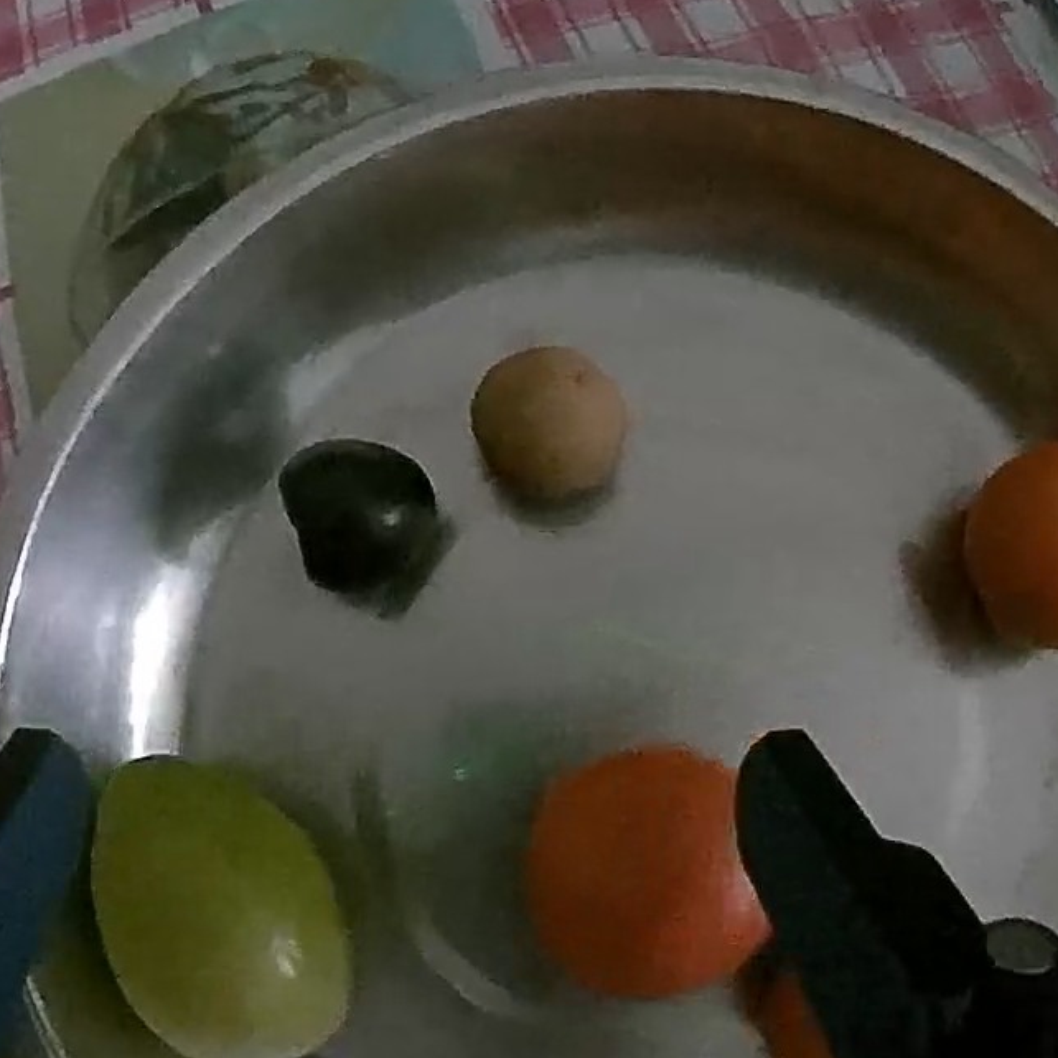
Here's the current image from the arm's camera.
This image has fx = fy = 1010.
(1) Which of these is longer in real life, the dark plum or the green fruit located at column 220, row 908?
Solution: the green fruit
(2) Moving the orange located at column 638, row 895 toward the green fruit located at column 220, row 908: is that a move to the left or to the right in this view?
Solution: left
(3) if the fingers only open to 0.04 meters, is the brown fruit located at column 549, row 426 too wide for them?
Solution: no
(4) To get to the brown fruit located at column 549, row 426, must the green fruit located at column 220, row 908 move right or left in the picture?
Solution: right
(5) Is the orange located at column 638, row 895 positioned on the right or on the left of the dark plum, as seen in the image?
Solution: right
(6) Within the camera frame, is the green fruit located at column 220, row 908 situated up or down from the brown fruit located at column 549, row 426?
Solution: down
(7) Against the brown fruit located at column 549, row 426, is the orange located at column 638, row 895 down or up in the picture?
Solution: down
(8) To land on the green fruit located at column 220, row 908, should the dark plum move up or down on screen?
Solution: down
